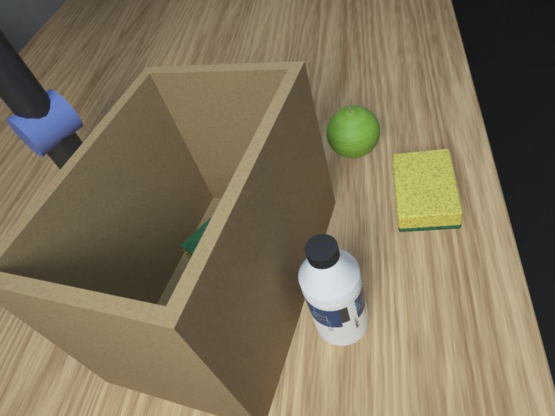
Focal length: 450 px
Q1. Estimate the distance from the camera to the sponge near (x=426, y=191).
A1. 55.6 centimetres

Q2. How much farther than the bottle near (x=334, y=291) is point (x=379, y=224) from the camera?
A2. 16.6 centimetres

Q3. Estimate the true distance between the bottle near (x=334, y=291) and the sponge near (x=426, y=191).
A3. 21.8 centimetres

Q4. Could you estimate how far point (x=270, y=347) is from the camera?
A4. 44.4 centimetres

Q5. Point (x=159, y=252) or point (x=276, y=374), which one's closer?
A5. Point (x=276, y=374)

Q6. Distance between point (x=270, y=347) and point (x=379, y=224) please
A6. 22.4 centimetres

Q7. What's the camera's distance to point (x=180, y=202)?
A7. 60.2 centimetres

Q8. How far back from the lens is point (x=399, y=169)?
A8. 59.1 centimetres

